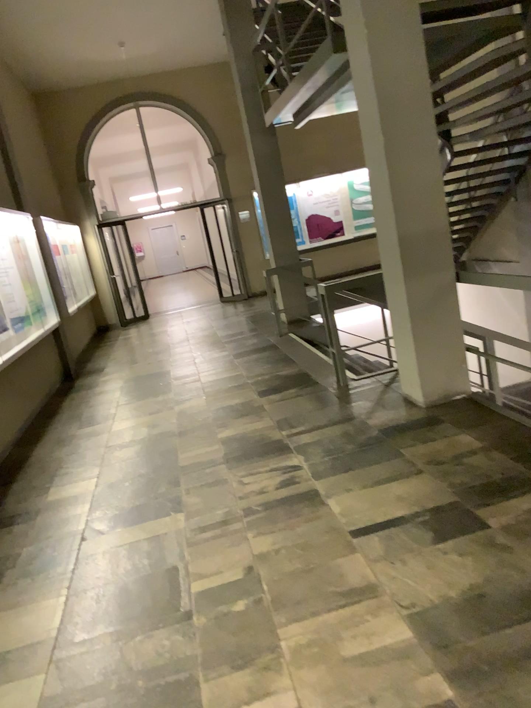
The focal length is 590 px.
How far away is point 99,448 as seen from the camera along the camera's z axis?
4.66 m

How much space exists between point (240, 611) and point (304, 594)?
0.87 feet

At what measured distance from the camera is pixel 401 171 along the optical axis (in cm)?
386

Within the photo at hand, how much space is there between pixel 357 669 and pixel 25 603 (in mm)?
1655

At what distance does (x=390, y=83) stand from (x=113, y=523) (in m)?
3.19

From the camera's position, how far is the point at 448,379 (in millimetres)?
4188

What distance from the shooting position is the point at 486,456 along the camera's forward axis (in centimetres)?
325

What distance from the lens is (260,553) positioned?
109 inches

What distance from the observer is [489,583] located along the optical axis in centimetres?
222

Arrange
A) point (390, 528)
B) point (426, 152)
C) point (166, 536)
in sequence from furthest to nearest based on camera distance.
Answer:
point (426, 152)
point (166, 536)
point (390, 528)

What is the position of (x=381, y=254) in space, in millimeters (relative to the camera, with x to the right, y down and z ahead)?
(813, -635, 4059)

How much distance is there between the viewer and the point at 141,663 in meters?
2.18

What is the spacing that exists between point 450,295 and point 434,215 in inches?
22.7

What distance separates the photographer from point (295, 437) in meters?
4.13

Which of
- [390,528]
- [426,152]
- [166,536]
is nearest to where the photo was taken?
[390,528]

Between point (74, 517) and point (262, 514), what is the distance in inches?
49.0

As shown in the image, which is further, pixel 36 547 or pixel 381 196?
pixel 381 196

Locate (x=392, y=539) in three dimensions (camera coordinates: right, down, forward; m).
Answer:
(0.58, 0.87, 2.64)

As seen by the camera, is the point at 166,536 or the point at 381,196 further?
the point at 381,196

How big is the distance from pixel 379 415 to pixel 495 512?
1.53 metres

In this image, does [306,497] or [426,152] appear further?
[426,152]

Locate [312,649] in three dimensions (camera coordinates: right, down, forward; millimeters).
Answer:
(170, 1069, 2066)

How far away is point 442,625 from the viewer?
205 centimetres
